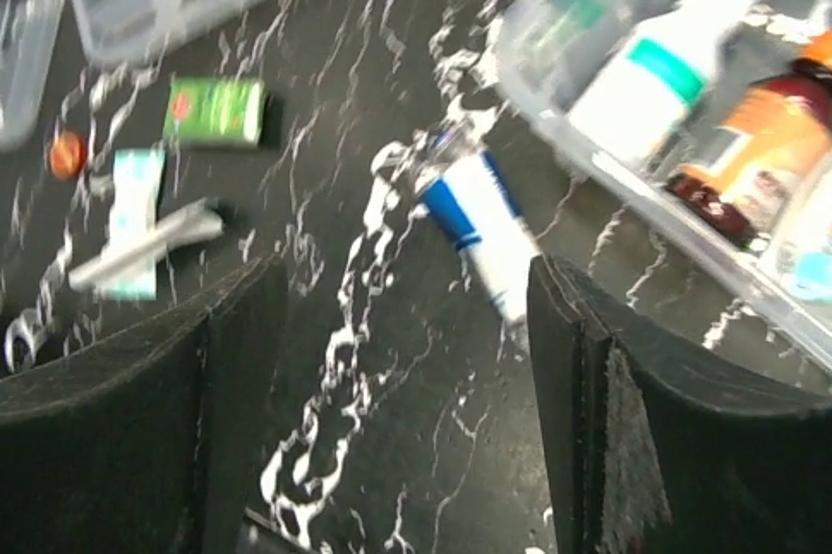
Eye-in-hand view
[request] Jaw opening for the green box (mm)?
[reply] 38
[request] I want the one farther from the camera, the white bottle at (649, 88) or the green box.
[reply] green box
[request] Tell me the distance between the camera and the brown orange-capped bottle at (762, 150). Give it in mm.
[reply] 274
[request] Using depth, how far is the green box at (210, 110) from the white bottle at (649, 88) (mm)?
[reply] 244
